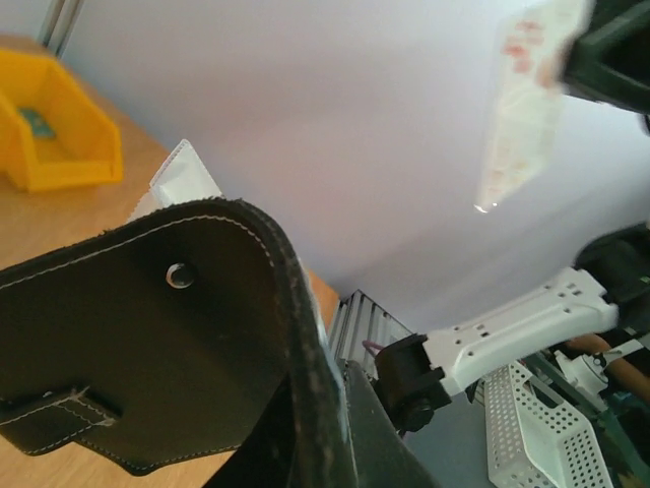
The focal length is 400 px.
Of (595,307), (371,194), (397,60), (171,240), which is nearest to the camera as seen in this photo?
(171,240)

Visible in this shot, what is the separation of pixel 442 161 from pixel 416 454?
0.456m

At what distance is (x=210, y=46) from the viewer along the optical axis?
66.8 cm

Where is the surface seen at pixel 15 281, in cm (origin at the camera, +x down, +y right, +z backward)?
(1.1, -8.6, -11.0)

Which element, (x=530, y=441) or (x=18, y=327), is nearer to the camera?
(x=18, y=327)

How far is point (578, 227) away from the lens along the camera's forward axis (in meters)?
0.674

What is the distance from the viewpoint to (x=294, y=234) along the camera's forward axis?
768 millimetres

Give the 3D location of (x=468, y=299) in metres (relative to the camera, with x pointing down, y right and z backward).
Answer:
(0.112, 0.283, -0.764)

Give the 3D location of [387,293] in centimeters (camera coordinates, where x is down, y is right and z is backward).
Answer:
(10.3, 13.0, -78.9)

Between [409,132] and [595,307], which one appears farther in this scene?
[409,132]

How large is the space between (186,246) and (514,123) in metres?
0.145

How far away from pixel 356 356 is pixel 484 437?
0.293m

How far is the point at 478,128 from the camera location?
0.640 m

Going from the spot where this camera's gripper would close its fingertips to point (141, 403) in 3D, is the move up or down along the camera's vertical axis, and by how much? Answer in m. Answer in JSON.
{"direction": "down", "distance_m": 0.027}

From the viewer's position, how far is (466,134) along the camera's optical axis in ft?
2.123

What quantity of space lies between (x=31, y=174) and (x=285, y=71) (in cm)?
40.7

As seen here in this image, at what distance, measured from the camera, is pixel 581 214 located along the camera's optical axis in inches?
26.13

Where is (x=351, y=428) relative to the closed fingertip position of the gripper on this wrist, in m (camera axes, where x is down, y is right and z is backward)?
(-0.004, 0.004, 0.033)

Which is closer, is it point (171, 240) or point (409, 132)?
point (171, 240)

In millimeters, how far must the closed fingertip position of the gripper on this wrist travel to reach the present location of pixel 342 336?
578

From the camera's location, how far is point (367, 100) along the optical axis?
2.149ft

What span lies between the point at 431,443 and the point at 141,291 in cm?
60.3

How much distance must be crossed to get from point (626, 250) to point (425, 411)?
27.1cm

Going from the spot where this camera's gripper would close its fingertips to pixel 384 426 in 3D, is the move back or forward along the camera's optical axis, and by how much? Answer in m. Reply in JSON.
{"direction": "back", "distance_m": 0.031}

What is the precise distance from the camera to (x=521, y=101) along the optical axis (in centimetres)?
16.5

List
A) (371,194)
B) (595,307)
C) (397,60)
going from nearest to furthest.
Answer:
(595,307), (397,60), (371,194)

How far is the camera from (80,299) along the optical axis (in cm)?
11.4
